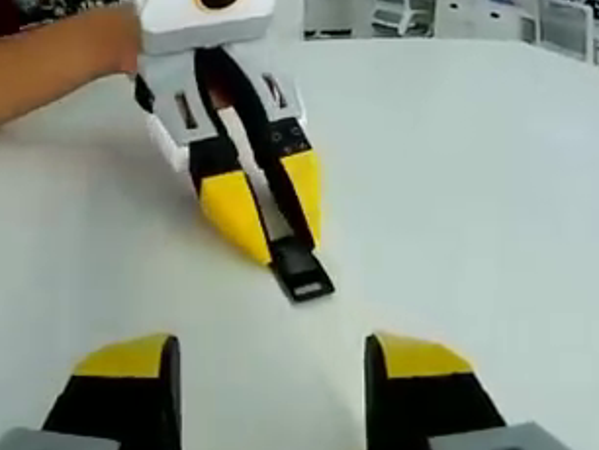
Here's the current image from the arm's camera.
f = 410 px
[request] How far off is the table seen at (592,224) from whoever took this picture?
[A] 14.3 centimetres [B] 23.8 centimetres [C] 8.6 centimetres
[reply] [B]
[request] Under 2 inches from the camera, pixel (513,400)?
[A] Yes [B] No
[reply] [B]
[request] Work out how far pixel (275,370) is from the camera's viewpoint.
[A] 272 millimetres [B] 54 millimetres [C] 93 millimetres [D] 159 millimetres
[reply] [D]
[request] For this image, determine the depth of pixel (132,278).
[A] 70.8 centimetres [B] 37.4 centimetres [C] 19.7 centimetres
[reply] [C]
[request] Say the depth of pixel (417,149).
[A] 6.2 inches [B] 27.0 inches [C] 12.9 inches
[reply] [C]
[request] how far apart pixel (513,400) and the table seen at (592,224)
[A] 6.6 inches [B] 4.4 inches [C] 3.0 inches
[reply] [A]
